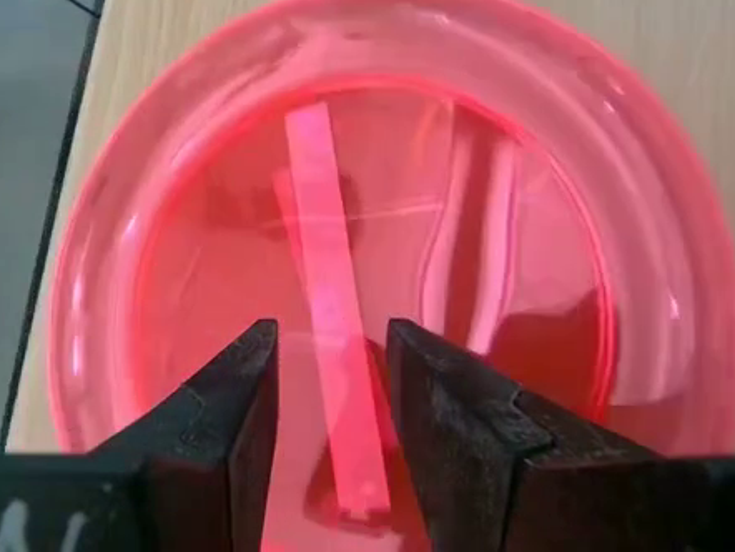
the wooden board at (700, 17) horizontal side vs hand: right
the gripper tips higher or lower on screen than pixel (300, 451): higher
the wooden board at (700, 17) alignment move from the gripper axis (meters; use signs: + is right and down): 0.071, -0.064
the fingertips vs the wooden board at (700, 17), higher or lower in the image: lower
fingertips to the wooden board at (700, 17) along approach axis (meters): 0.018
